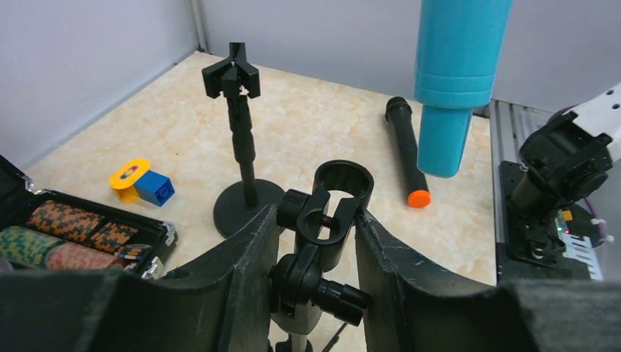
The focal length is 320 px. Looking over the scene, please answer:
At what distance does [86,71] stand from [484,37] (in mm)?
680

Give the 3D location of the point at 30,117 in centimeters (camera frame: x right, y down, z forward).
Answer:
(-46.3, -9.5, 50.7)

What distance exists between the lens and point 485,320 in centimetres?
3.0

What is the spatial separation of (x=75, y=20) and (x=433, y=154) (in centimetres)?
65.6

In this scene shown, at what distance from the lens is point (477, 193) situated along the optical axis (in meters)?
0.51

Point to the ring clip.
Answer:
(341, 192)

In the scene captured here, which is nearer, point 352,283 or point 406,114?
point 352,283

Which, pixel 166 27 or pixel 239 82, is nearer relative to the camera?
pixel 239 82

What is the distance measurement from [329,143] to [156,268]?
339 mm

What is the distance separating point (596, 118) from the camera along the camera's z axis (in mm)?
363

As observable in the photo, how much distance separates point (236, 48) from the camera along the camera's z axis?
1.032 feet

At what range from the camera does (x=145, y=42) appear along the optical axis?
679 mm

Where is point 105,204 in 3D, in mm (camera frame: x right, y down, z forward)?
(-277, 38, 412)

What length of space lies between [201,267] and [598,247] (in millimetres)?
566

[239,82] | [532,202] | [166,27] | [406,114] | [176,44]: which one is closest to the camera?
[239,82]

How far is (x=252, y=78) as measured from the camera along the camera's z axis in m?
0.29

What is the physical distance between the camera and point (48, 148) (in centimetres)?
53.7

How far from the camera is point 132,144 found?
0.54 m
